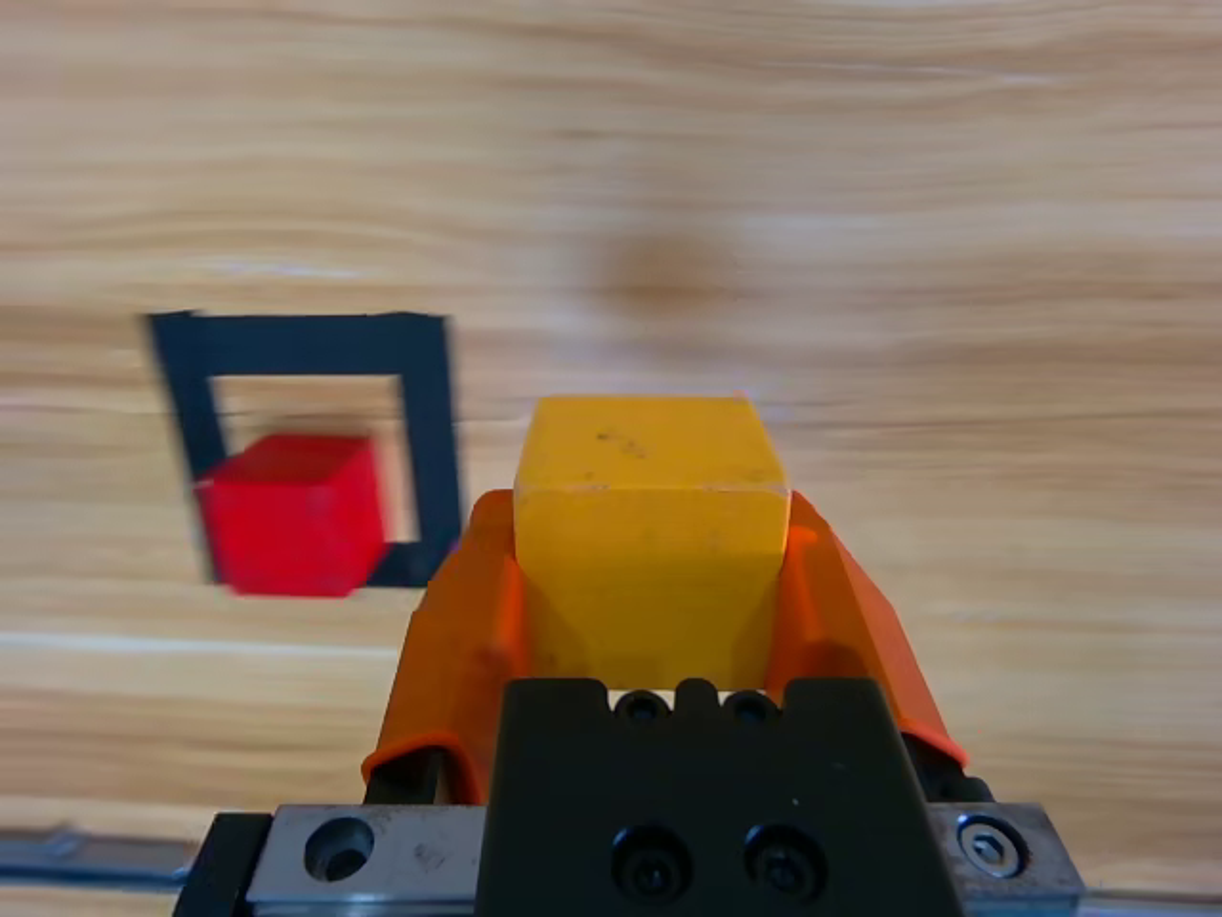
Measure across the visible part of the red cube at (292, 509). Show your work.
Physical span ≈ 5.6 cm
Opposite edges: (292, 432), (292, 595)
Span in pixels = 595 - 432 = 163 px
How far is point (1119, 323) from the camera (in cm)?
22.2
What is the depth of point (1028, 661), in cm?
27.3
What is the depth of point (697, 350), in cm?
23.4
